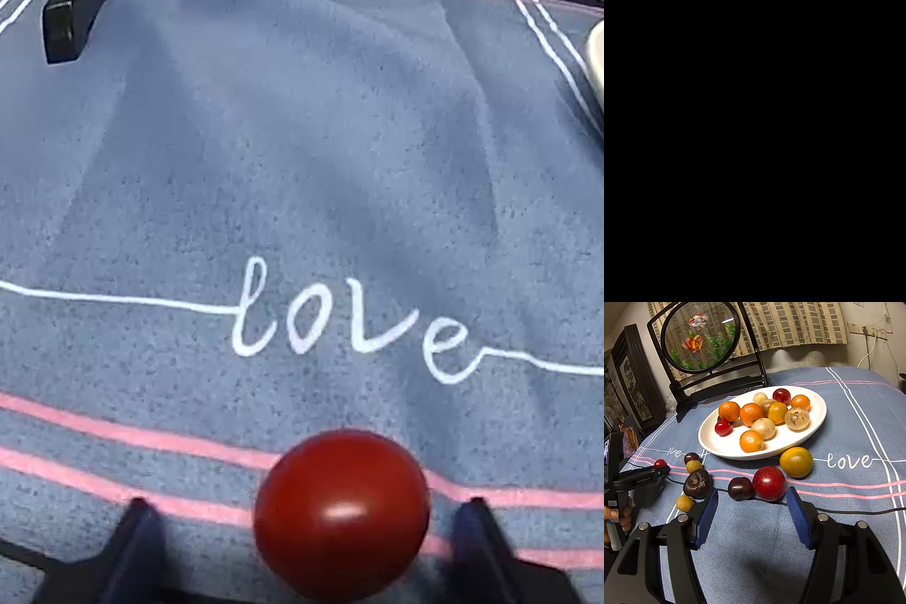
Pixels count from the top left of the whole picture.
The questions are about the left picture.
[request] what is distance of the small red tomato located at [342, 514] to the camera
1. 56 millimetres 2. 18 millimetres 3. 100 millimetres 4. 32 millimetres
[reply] 3
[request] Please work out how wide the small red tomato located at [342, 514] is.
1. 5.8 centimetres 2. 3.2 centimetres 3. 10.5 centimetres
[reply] 2
